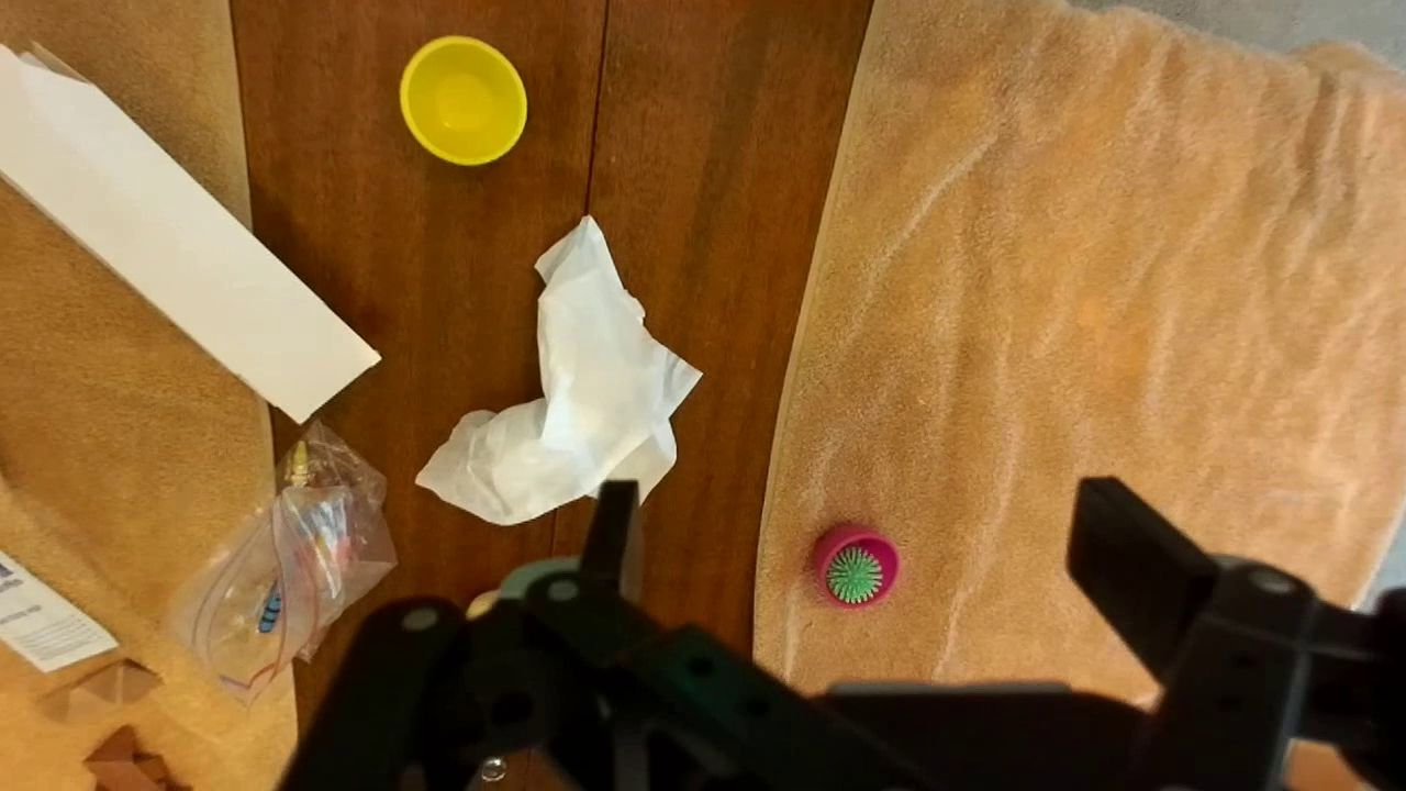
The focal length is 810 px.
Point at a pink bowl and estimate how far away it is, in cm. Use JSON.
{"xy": [888, 548], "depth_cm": 55.6}
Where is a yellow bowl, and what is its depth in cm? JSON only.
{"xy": [464, 102], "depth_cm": 42.4}
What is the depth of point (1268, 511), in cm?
68.2
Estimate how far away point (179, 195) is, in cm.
37.2
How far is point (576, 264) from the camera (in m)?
0.458
